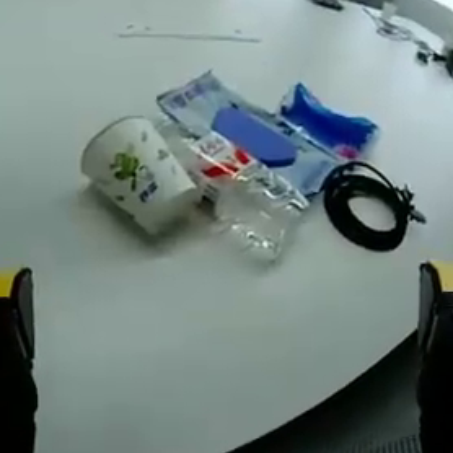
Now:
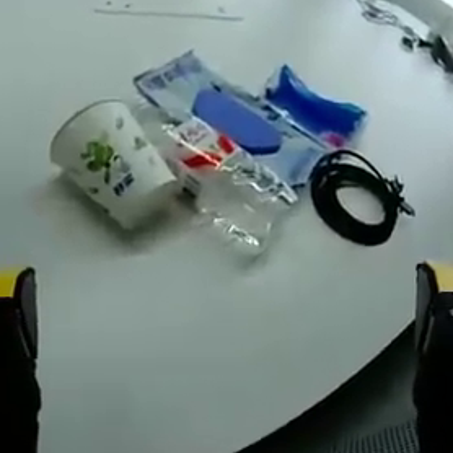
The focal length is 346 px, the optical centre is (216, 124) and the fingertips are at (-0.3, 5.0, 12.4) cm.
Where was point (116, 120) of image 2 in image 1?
[141, 134]
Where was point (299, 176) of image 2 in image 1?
[311, 186]
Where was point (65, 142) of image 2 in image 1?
[95, 154]
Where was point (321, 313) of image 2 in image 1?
[332, 314]
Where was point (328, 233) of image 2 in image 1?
[340, 239]
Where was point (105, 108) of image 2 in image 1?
[130, 123]
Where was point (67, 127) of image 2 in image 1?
[96, 141]
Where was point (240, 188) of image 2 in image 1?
[255, 195]
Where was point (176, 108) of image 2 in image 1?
[196, 124]
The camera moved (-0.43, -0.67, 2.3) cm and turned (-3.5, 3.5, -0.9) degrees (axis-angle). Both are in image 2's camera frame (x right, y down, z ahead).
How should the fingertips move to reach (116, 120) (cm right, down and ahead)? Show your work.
Same point in image 1: (141, 134)
Lens distortion: small
Without the rotation = (141, 134) rotated by (3.5, -3.5, 0.9) degrees = (119, 111)
Parallax in y = 111 - 120 = -9 px, too small to triangulate
Depth by eye ~ 24.4 cm
Right of the camera ~ -7.3 cm
Down from the camera ~ -0.3 cm
From the fingertips = (right, down, depth) - fingertips = (-7.3, -0.3, 24.4) - (-0.3, 5.0, 12.4) = (-7.0, -5.3, 12.0) cm
Would the fingertips close on that exact spot? no
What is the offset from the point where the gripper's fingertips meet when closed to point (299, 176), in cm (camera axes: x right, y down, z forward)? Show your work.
Same point in image 1: (311, 186)
Lens distortion: too large to triangulate
Depth by eye ~ 31.2 cm
Right of the camera ~ 7.6 cm
Down from the camera ~ 4.8 cm
From the fingertips = (right, down, depth) - fingertips = (7.6, 4.8, 31.2) - (-0.3, 5.0, 12.4) = (7.9, -0.2, 18.8) cm
Would the fingertips close on that exact spot? no
